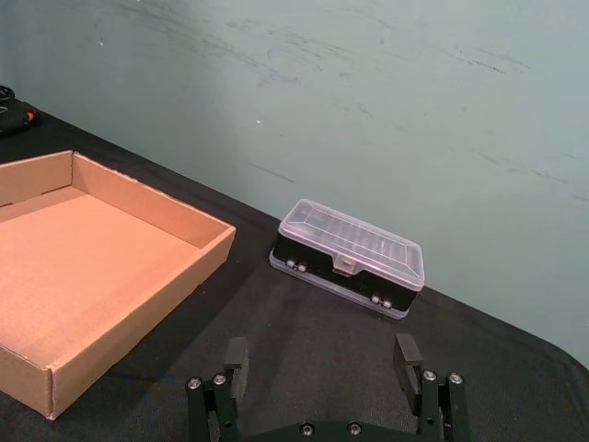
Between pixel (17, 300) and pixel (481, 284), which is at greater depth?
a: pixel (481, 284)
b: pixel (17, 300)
a: pixel (481, 284)
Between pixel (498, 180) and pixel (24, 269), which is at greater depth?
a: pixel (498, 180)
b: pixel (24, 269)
a: pixel (498, 180)
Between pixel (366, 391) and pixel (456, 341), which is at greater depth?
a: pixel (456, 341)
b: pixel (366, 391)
a: pixel (456, 341)
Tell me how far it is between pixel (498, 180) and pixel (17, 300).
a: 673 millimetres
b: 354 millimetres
a: 673 millimetres
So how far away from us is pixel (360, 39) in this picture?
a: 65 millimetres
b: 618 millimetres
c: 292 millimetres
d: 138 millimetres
b: 618 millimetres
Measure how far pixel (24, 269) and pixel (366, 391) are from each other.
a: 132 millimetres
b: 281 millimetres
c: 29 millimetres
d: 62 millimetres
b: 281 millimetres
